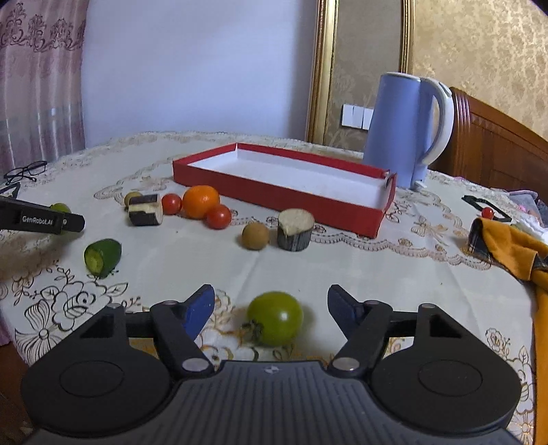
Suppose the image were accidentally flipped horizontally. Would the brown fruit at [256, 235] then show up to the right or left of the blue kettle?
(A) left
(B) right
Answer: B
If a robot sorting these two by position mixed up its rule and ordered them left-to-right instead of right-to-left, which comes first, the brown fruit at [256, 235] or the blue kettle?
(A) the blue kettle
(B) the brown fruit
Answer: B
